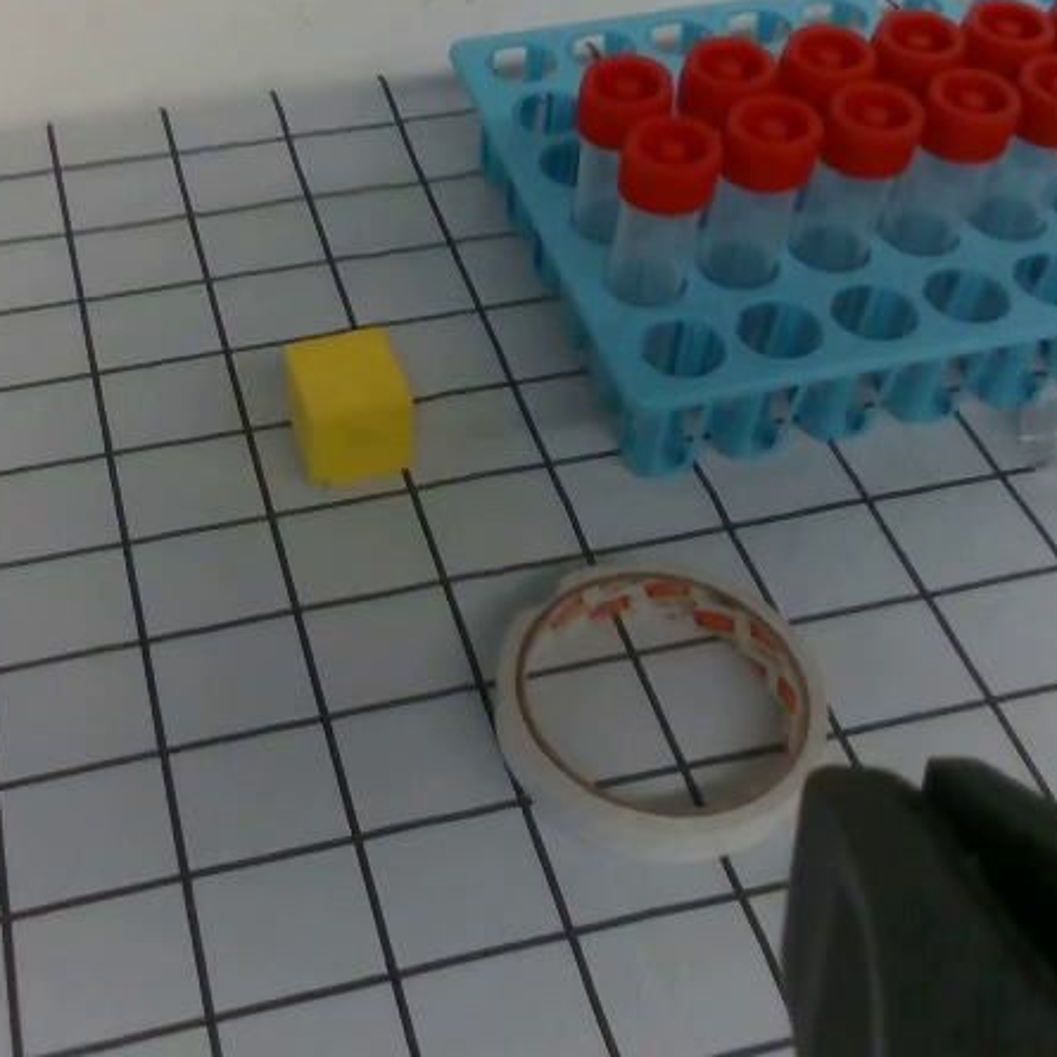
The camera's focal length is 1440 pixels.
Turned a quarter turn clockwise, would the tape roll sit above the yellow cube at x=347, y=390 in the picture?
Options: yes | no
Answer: no
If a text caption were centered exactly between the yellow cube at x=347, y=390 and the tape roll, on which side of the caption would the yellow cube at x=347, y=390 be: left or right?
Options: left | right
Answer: left
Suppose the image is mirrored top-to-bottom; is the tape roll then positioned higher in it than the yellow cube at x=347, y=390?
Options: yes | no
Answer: yes
